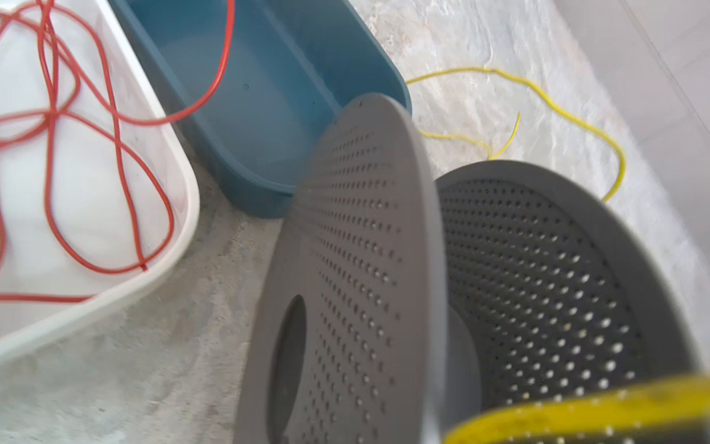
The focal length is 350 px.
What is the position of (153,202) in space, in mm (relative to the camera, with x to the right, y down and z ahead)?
(-139, -12, 225)

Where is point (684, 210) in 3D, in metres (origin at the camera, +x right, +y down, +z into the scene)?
(0.493, -0.012, 0.593)

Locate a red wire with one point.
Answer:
(231,16)

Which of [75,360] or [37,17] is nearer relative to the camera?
[75,360]

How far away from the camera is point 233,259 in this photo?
24.1 cm

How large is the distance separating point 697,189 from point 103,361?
0.77 meters

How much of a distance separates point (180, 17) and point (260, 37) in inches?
2.71

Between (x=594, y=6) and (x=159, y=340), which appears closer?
(x=159, y=340)

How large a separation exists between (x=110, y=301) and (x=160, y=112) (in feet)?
0.34

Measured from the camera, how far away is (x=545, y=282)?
5.34 inches

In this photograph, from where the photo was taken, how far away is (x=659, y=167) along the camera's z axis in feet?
2.00

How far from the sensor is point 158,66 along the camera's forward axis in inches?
7.85

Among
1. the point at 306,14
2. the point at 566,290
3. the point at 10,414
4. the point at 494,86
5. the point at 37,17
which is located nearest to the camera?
the point at 566,290

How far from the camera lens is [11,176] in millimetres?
195

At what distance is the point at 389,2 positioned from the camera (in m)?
0.44

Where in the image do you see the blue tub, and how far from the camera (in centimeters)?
(260,188), 20.2 centimeters

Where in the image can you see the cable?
(589, 406)

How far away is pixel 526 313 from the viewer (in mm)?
139

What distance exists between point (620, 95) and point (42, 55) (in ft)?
2.50

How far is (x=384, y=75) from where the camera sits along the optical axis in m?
0.29
